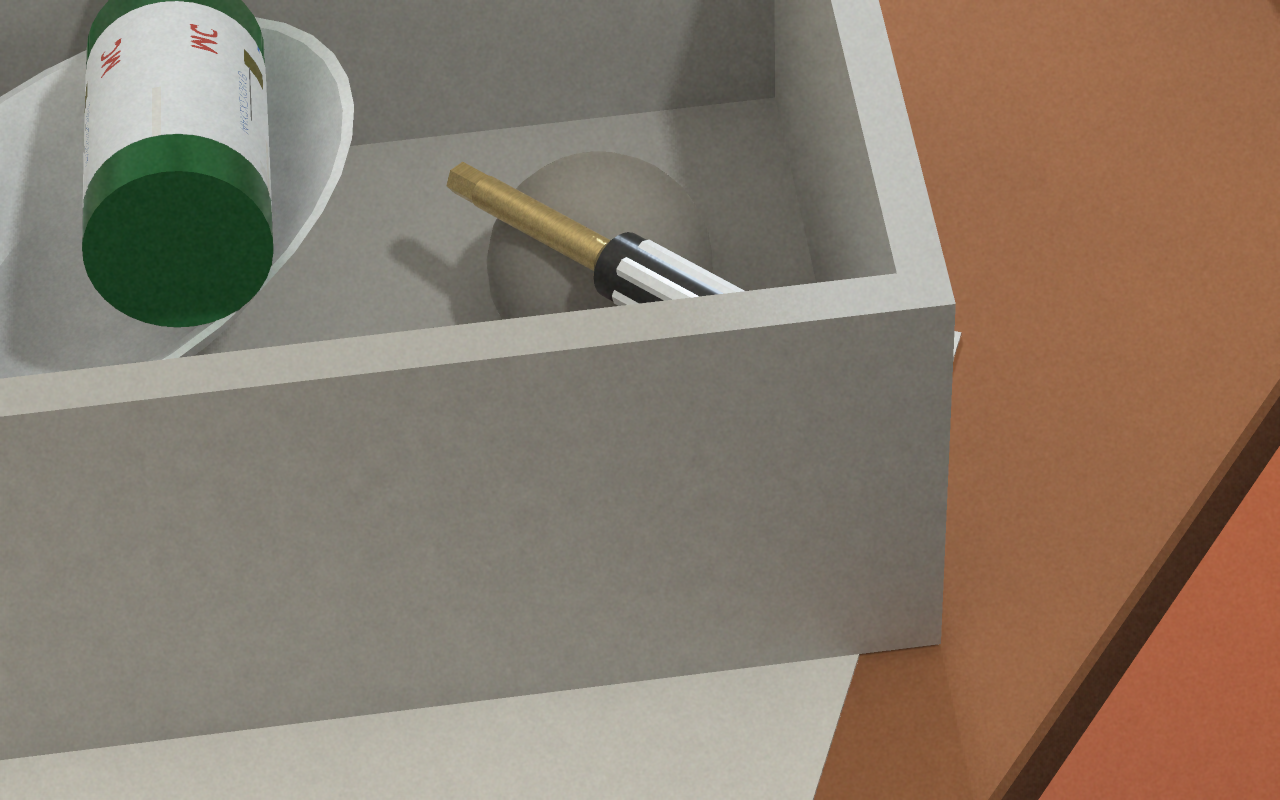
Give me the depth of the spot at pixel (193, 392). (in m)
0.833
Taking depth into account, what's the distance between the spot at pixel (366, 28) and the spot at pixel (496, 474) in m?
0.193
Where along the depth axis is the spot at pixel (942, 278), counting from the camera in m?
0.849
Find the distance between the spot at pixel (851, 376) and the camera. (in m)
0.857
